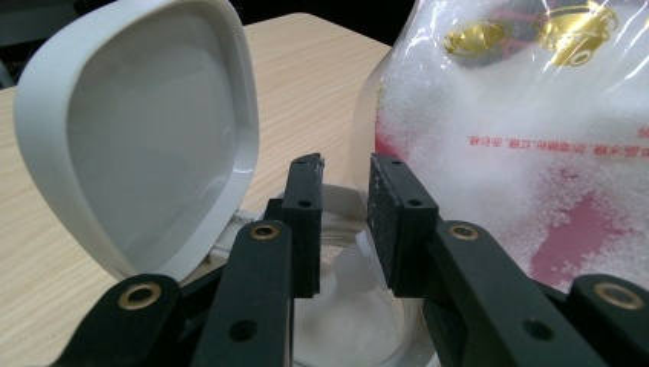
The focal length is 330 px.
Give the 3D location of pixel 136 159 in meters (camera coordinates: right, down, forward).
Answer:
(-0.051, -0.007, 0.090)

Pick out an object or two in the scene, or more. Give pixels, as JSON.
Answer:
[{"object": "glass jar", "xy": [337, 328]}, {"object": "bag", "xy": [519, 138]}]

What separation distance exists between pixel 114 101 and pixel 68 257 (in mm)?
205

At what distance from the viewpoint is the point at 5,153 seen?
0.954 ft

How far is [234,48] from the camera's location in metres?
0.112

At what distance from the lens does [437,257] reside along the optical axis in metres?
0.074

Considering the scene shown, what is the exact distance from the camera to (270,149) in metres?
0.320

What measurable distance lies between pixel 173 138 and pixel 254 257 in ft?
0.189

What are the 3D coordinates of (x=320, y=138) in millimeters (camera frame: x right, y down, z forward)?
(-4, -46, 337)

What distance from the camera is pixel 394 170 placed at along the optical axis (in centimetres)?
9.7

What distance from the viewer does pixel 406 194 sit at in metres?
0.083

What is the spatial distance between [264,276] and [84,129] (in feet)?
0.164

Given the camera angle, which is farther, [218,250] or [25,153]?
[218,250]

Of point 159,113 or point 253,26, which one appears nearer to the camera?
point 159,113

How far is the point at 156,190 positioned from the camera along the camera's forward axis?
3.90 inches

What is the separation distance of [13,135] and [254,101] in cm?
31.9

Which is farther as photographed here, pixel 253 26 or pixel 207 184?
pixel 253 26

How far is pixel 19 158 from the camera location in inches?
11.35
